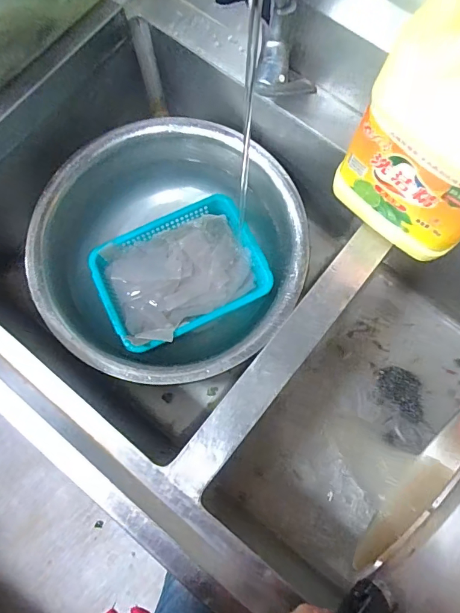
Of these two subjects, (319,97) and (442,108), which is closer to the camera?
(442,108)

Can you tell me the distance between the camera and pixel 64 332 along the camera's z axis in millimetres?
678

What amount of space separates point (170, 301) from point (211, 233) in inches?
6.01

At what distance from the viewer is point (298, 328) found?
55.9cm

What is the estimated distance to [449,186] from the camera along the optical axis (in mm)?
429

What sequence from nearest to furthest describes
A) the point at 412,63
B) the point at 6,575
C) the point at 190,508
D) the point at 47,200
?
the point at 412,63
the point at 190,508
the point at 47,200
the point at 6,575

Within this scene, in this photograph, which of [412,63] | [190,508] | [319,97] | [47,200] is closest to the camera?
[412,63]

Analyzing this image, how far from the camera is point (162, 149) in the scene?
78.9 centimetres

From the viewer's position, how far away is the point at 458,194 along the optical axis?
1.409ft

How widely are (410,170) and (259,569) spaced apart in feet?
1.624

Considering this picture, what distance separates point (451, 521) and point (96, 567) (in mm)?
1192

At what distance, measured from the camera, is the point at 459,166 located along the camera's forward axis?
0.410 metres

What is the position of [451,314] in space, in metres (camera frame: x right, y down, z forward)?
(0.423, 0.016, 0.796)

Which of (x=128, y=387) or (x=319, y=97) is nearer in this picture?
(x=319, y=97)

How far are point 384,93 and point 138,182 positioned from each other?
1.698ft

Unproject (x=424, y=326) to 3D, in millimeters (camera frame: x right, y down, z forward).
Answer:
(380, 39, 814)

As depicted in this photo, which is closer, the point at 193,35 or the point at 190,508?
the point at 190,508

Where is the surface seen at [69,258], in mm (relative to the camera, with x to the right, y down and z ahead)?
(-306, -91, 792)

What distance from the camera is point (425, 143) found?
1.368 feet

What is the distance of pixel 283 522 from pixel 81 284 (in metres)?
0.573

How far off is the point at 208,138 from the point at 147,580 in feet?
4.017

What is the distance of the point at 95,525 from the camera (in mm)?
1250

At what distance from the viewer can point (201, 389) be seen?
792mm
